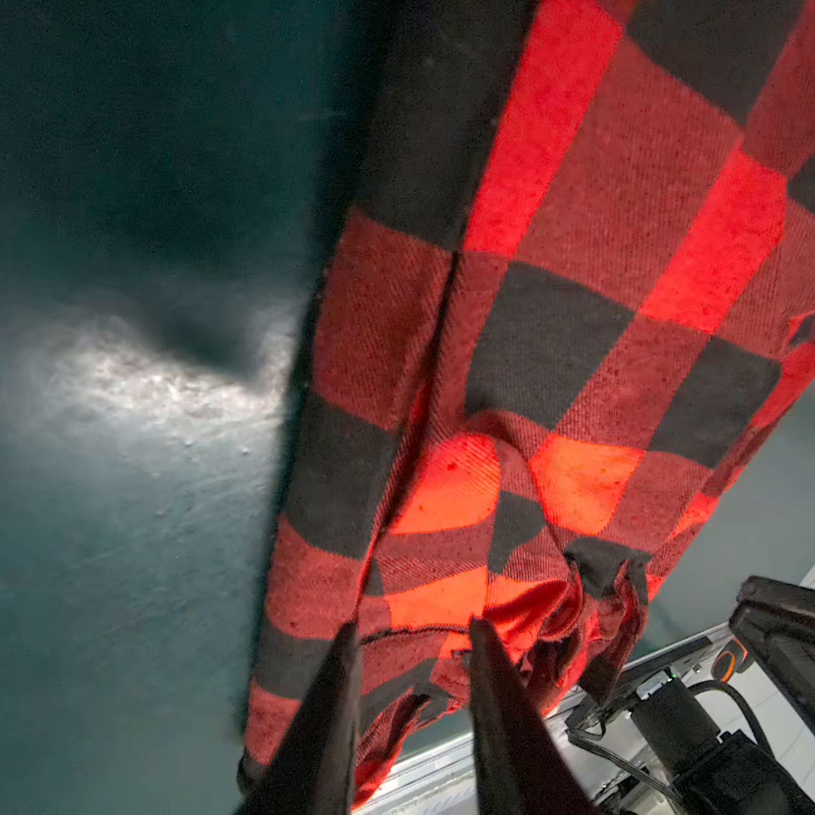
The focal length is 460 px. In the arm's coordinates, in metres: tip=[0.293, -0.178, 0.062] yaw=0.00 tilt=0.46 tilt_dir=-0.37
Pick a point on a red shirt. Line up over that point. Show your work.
Red shirt: pixel (581, 318)
Spot straight below the gripper: (357, 530)
Error right in the picture ≈ 0.059 m
Error up in the picture ≈ 0.047 m
Picture right, in the arm's axes = (cos(yaw), sin(yaw)) = (cos(0.00), sin(0.00)) = (1.000, 0.000)
Picture up, in the arm's axes = (-sin(yaw), cos(yaw)) = (0.000, 1.000)
Move = error right * picture right + error up * picture up = 0.059 * (1.000, 0.000) + 0.047 * (0.000, 1.000) = (0.059, 0.047) m
Goal = tip + move = (0.293, -0.178) + (0.059, 0.047) = (0.352, -0.131) m
Distance to move = sqrt(0.059^2 + 0.047^2) = 0.075 m
Lined up to begin with (within 0.02 m)? 0.075 >= 0.02, so no
